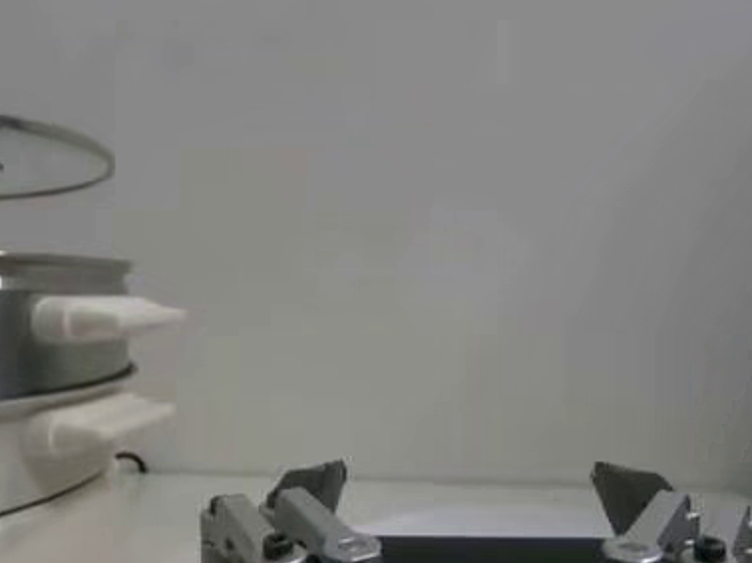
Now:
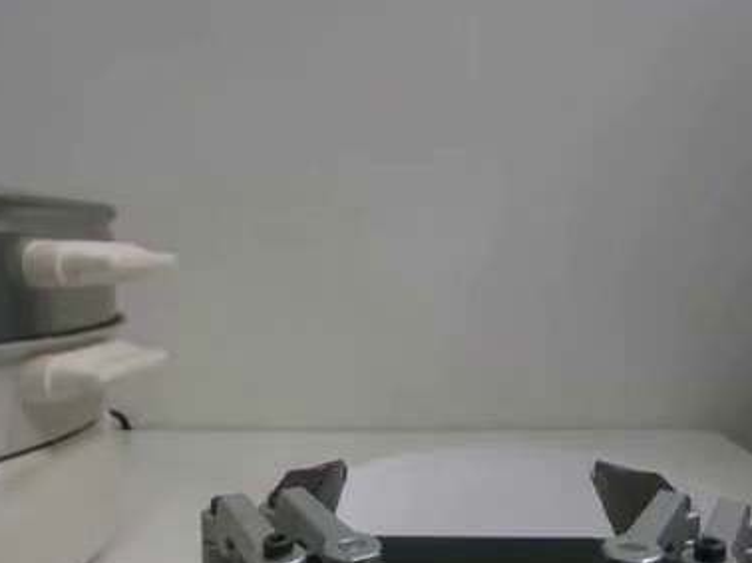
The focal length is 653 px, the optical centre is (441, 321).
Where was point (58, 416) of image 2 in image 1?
[61, 471]
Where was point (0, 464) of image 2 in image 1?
[1, 519]
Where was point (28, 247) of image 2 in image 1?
[39, 304]
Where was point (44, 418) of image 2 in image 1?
[47, 473]
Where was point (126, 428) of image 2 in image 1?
[141, 471]
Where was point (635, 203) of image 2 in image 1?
[660, 260]
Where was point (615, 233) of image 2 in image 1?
[639, 289]
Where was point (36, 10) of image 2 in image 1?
[81, 67]
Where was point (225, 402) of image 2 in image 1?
[243, 449]
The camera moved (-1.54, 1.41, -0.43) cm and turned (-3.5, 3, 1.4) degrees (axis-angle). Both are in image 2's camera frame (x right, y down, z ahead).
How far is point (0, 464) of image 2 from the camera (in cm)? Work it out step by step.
Same point in image 1: (1, 519)
Lens distortion: small
Corrected for the turn = (1, 519) rotated by (3.5, -3, -1.4) degrees = (-38, 494)
Disparity in x = -38 - 0 = -38 px
Pixels from centre = -38 - 441 = -479 px
Depth = (focal length · move right - pixels from centre · move ahead) / disparity = (653 · (-1.54) - (-479) · (-0.43)) / (-38) = (-1005.62 - 205.97) / (-38) = -1211.59 / (-38) = 31.9 cm
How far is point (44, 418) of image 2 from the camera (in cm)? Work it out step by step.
Same point in image 1: (47, 473)
Lens distortion: small
Corrected for the turn = (47, 473) rotated by (3.5, -3, -1.4) degrees = (8, 446)
Disparity in x = 8 - 44 = -36 px
Pixels from centre = 8 - 441 = -433 px
Depth = (focal length · move right - pixels from centre · move ahead) / disparity = (653 · (-1.54) - (-433) · (-0.43)) / (-36) = (-1005.62 - 186.19) / (-36) = -1191.81 / (-36) = 33.1 cm
